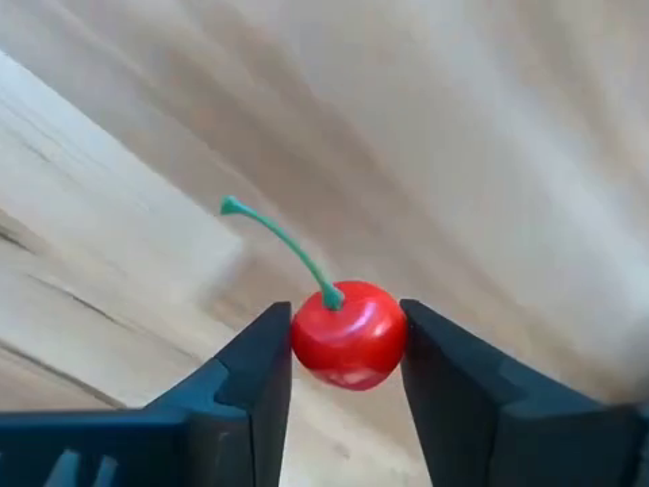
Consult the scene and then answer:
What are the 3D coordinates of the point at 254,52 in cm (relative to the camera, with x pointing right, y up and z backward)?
(-2.3, 6.4, -14.5)

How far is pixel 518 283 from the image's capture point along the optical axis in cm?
20.3

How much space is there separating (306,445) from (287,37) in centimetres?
19.3

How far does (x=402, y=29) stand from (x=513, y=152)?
0.07 metres

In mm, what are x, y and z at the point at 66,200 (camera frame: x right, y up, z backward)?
(-95, 16, -156)

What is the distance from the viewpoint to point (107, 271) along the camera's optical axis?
170mm

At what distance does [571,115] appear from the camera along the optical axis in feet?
0.56

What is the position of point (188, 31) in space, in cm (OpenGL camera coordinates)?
(-4.4, 6.9, -13.9)

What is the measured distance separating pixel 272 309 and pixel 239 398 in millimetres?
38

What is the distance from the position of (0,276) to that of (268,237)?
10.6cm

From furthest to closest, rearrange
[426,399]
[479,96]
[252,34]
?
[479,96], [252,34], [426,399]

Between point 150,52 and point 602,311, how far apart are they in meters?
0.23

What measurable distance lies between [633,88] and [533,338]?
11.7 centimetres

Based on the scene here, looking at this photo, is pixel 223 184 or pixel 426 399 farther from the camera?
pixel 223 184

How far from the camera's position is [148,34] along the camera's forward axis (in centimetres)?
13.8

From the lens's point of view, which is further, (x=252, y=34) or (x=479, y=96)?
(x=479, y=96)

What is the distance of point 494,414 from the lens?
6.2 centimetres

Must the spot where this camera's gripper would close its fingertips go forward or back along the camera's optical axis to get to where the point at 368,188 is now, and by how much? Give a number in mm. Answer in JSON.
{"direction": "forward", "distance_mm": 63}

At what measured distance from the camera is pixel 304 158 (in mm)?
164

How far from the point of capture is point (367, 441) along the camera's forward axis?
0.23 meters

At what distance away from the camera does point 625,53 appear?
165 millimetres

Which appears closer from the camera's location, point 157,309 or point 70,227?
point 70,227

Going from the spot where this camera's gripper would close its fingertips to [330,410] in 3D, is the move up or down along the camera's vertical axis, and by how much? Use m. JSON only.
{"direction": "down", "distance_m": 0.065}

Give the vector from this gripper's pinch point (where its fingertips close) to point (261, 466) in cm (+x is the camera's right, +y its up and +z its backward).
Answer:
(-1.6, -1.7, 3.9)

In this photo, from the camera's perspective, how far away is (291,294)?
187 millimetres

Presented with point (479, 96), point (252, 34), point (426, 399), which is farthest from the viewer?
point (479, 96)

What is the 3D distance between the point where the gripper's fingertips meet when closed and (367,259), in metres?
0.08
